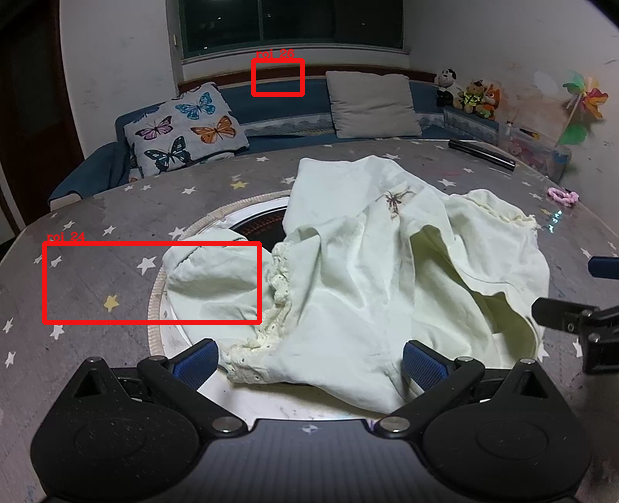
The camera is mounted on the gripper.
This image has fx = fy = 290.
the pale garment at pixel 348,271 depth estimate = 227 millimeters
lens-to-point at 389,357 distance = 164 millimeters
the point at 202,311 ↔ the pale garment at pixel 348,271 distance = 125 millimeters
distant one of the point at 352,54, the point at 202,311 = the point at 352,54
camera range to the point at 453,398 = 70 millimeters
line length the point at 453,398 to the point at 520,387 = 31 millimeters
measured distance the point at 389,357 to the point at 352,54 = 2722 millimeters
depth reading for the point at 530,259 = 187 millimeters
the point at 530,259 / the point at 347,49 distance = 2641 millimeters
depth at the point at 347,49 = 1963 millimeters
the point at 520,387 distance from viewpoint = 73 millimeters
